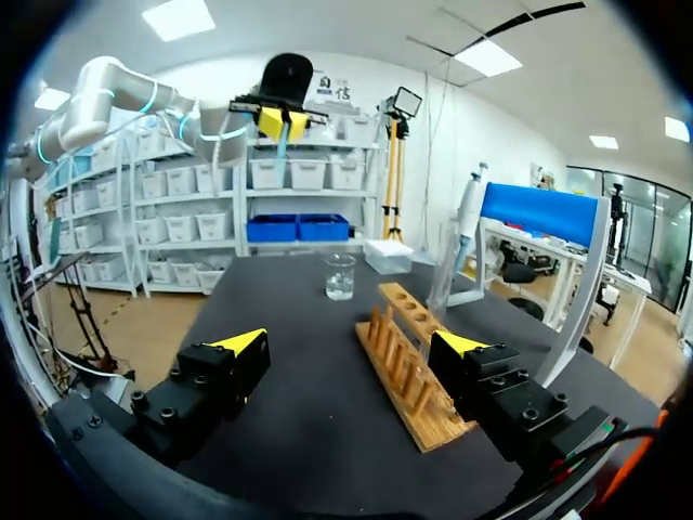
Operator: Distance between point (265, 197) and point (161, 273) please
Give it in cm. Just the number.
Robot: 134.6
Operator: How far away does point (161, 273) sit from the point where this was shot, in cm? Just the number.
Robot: 165.2
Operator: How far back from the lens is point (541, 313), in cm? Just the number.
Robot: 107.4
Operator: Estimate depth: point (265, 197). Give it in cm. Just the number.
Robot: 219.1
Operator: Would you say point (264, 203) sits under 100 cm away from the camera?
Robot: nope
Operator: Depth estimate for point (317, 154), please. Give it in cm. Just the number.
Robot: 205.5
